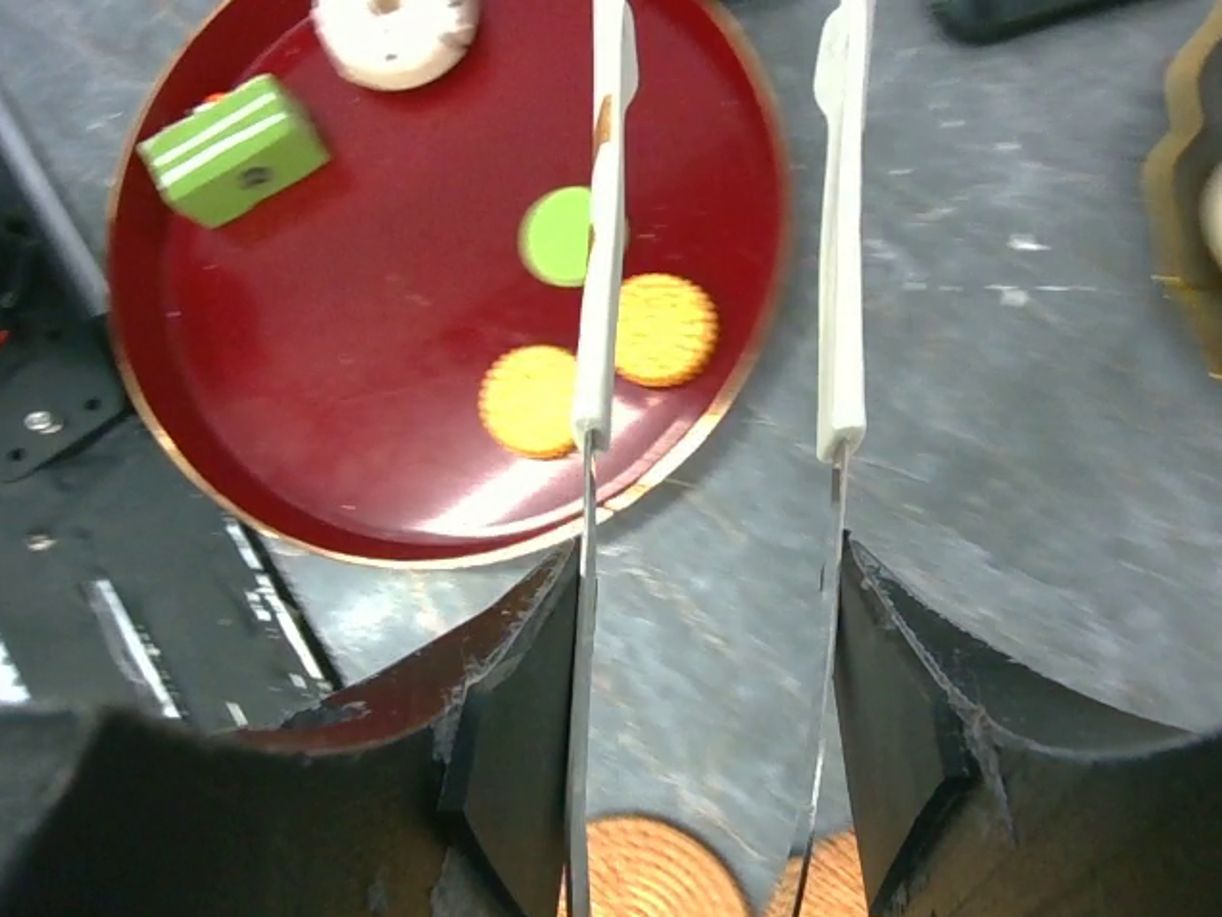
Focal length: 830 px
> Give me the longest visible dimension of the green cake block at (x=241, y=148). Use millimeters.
72 mm
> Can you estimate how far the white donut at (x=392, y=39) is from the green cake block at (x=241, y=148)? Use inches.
3.2 in
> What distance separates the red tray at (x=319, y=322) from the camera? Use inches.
14.8 in
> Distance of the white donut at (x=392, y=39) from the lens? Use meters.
0.368 m
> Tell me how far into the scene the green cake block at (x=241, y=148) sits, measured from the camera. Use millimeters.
361 mm
